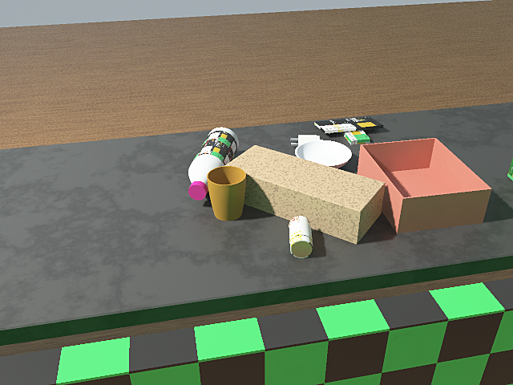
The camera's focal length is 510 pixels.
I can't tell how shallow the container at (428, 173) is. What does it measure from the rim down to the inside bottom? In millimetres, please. 61 millimetres
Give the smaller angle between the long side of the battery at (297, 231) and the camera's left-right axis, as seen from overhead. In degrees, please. 89 degrees
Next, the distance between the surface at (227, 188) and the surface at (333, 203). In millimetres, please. 163 millimetres
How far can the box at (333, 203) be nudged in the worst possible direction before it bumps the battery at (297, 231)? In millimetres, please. 13 millimetres
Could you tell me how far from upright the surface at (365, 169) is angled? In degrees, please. 0 degrees
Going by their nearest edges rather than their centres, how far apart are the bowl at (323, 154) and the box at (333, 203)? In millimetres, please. 47 millimetres
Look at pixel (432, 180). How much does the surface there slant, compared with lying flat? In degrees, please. 0 degrees
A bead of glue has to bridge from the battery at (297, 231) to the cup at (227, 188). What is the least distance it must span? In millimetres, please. 86 millimetres
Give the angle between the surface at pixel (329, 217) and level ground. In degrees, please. 90 degrees
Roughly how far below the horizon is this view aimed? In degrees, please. 32 degrees
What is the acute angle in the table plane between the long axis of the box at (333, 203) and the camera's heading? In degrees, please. 56 degrees
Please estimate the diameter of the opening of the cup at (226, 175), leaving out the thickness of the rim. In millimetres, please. 58 millimetres
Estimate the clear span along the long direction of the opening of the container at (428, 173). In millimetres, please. 177 millimetres
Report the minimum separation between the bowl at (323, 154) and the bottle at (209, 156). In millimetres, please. 111 millimetres
